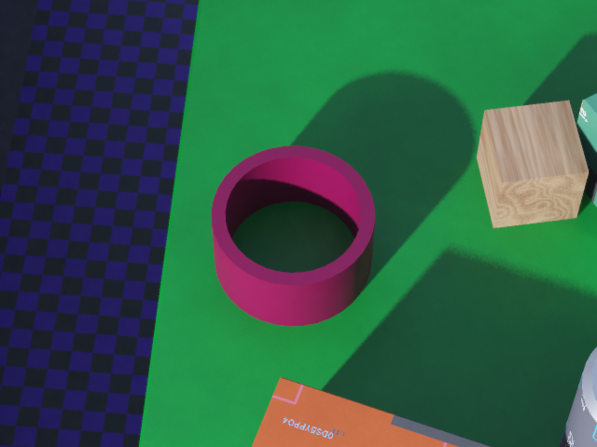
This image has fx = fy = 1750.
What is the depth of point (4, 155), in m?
2.121
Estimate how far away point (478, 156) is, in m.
1.050
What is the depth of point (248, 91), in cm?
108.3
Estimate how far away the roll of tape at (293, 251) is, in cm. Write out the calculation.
Physical size ≈ 10.2 cm
Endpoints: (293, 146), (293, 325)
Apparent size = 325 − 146 = 179 px
Distance from the camera = focal length × physical size ÷ apparent size = 1750 × 10.2 ÷ 179 = 99.7 cm
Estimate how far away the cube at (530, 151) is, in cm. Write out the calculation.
Physical size ≈ 7.0 cm
Endpoints: (525, 105), (539, 221)
Apparent size = √((539 − 525)² + (221 − 105)²) = 117 px
Distance from the camera = focal length × physical size ÷ apparent size = 1750 × 7.0 ÷ 117 = 104.7 cm
